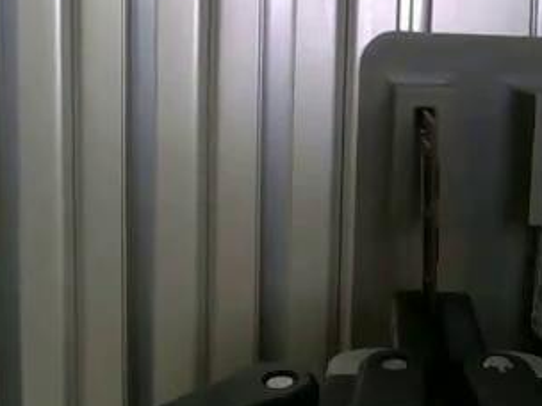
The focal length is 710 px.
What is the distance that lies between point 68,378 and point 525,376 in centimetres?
16.0

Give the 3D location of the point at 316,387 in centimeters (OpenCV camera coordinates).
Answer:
(0.7, 2.8, 11.3)

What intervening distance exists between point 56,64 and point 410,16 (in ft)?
0.340

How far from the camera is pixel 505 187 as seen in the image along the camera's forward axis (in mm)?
195

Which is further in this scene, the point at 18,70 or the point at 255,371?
the point at 18,70

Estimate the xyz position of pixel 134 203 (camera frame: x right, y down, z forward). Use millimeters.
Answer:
(-40, 0, 219)

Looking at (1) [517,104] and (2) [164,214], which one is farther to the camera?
(2) [164,214]

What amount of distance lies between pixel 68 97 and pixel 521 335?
0.150m

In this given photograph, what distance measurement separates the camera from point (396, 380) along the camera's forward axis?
113 millimetres

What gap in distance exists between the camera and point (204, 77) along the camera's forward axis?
20.8 centimetres

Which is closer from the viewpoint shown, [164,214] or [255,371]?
[255,371]

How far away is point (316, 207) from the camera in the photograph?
0.212 m

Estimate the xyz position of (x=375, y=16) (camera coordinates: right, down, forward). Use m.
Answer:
(0.030, -0.054, 0.198)

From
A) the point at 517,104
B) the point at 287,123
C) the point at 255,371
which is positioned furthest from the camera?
the point at 287,123

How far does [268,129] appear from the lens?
20.9 cm

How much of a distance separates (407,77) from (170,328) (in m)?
0.104

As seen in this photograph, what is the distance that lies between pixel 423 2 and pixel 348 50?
26 millimetres

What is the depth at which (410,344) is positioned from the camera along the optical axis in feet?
0.430

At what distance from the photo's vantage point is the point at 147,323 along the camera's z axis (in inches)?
8.89

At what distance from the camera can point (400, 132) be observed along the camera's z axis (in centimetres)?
18.2

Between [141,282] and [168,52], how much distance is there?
0.069 m

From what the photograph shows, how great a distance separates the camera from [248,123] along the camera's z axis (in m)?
0.209

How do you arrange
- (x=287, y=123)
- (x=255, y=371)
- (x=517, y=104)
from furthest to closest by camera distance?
1. (x=287, y=123)
2. (x=517, y=104)
3. (x=255, y=371)
